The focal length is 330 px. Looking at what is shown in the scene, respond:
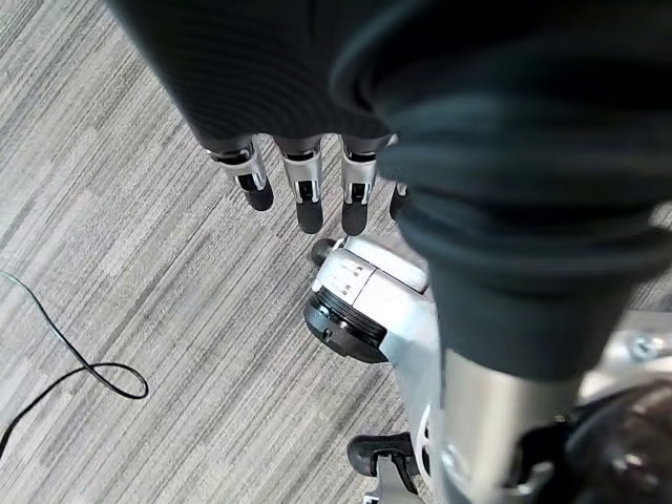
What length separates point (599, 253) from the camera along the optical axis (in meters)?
0.062

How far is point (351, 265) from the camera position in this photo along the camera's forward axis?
267 millimetres

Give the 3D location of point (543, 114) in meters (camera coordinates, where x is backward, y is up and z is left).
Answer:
(-0.054, 0.026, -0.033)

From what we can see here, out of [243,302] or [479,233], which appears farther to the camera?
[243,302]

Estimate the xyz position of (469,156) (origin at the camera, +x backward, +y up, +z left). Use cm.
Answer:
(-6.1, 2.1, -2.3)

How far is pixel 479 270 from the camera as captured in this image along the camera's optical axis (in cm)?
6.9

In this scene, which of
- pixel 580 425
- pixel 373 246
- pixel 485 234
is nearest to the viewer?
pixel 485 234

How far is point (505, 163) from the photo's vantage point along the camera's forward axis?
0.187 feet

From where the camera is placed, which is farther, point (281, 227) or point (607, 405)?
point (281, 227)

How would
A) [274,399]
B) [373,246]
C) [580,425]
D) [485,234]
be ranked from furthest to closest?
1. [274,399]
2. [373,246]
3. [580,425]
4. [485,234]

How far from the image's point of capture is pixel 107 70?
0.561 metres

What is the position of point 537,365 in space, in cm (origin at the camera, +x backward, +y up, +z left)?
(-7.7, -2.2, -4.5)

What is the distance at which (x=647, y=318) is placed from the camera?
148mm

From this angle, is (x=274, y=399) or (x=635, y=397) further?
(x=274, y=399)

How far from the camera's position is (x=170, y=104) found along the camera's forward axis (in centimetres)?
56.3

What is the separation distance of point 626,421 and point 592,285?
2.31 inches

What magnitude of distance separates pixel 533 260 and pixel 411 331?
194 millimetres

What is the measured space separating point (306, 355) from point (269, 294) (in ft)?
0.393

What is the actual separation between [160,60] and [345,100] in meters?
0.041

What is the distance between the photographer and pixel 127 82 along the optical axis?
1.841 feet

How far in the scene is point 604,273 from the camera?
0.205 ft

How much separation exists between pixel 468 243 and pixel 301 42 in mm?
52

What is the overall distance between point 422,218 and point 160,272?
584 mm
